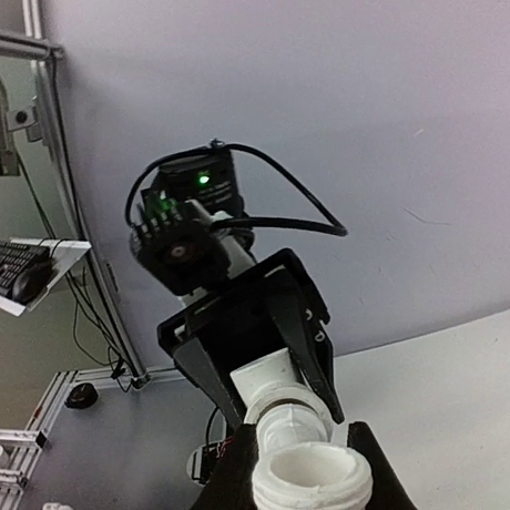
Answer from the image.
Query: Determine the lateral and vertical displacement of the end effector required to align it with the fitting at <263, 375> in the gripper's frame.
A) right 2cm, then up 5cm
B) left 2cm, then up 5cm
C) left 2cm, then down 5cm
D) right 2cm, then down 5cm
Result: C) left 2cm, then down 5cm
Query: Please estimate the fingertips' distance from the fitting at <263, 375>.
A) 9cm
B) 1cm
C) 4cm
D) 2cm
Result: A) 9cm
